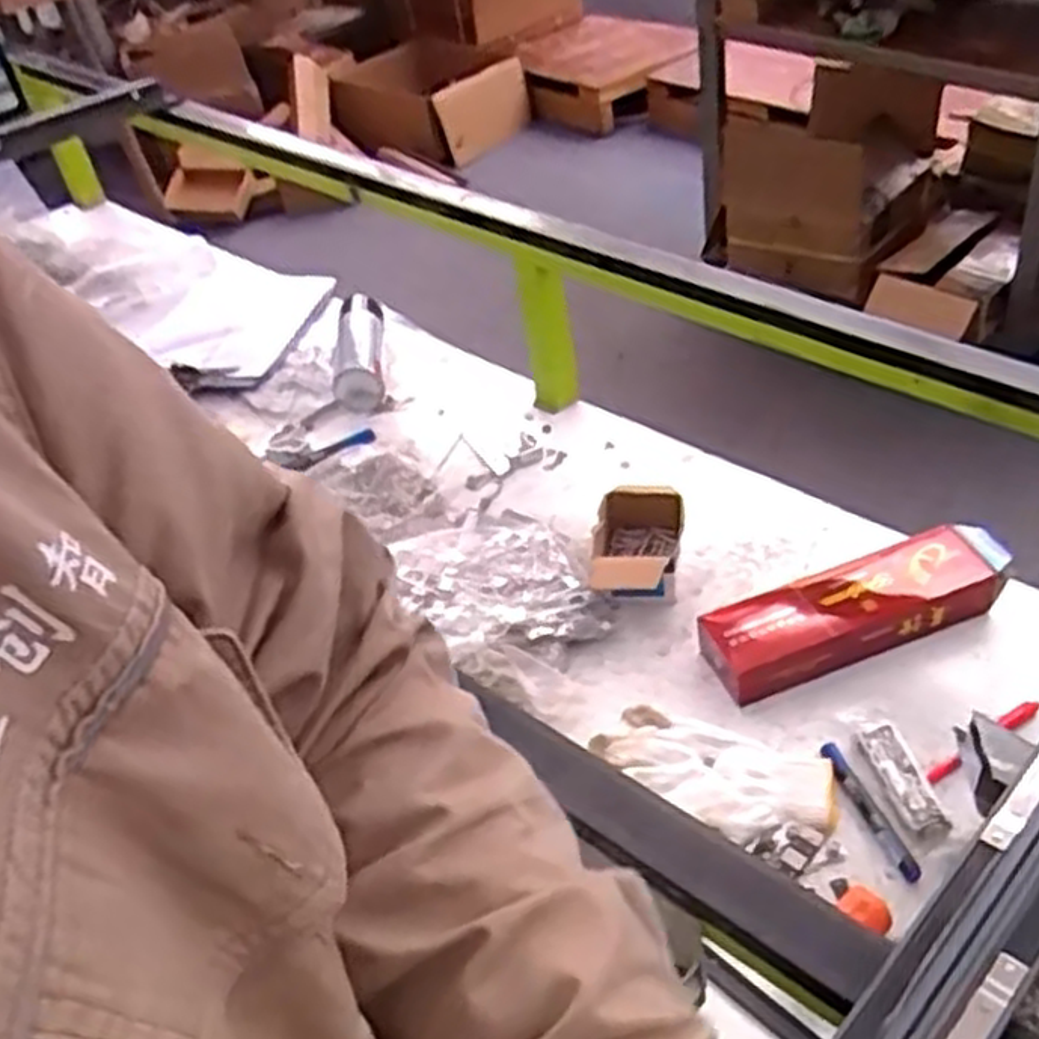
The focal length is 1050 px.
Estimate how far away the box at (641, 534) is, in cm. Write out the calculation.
Edges: (635, 486), (635, 597)
True size parallel to the image plane ~ 12.0 cm
Apparent size = 597 - 486 = 111 px
Depth = focal length * true size / apparent size = 1050 * 12.0 / 111 = 113.5 cm
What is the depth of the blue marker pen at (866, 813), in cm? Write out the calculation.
Edges: (822, 745), (918, 880)
True size parallel to the image plane ~ 14.3 cm
Apparent size = sqrt((918 - 822)**2 + (880 - 745)**2) = 166 px
Depth = focal length * true size / apparent size = 1050 * 14.3 / 166 = 90.5 cm
